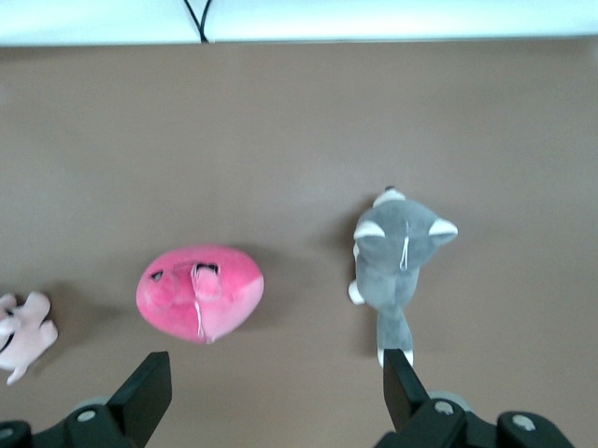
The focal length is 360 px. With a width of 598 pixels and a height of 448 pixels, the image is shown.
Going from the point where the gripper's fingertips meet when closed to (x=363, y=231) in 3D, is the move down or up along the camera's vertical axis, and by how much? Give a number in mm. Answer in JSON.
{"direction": "up", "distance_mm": 52}

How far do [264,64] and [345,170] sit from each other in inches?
9.11

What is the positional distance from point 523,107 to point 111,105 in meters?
0.727

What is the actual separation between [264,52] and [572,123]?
22.10 inches

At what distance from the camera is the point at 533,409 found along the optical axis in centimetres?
65.6

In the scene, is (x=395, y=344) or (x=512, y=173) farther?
(x=512, y=173)

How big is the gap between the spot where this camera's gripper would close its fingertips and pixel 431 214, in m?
0.393

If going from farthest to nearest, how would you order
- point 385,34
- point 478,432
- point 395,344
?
point 385,34 > point 395,344 > point 478,432

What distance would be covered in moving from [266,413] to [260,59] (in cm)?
63.1

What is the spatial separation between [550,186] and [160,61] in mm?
727

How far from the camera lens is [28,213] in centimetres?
62.9

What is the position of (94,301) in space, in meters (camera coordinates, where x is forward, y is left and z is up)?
(0.636, 0.366, -0.136)

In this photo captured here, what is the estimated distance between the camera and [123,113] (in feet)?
2.055

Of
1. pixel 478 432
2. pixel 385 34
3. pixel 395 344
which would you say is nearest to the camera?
pixel 478 432

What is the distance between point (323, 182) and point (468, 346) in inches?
15.60

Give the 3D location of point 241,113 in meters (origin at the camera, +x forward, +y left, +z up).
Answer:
(0.630, 0.104, 0.196)

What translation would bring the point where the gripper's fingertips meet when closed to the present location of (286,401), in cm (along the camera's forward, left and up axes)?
(48.4, 1.6, -25.8)

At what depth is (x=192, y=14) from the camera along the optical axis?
604 mm

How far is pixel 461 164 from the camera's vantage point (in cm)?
63.9

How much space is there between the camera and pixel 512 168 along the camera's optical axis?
0.641 metres

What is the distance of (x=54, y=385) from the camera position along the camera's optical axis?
639mm

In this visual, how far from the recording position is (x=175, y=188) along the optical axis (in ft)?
2.074

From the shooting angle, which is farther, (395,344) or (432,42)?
(432,42)

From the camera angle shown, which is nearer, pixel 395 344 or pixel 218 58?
pixel 395 344

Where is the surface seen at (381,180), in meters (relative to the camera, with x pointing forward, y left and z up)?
(0.638, -0.142, 0.079)

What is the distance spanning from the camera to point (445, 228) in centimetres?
48.1

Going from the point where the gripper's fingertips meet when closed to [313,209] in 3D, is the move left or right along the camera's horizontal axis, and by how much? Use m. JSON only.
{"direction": "right", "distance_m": 0.032}
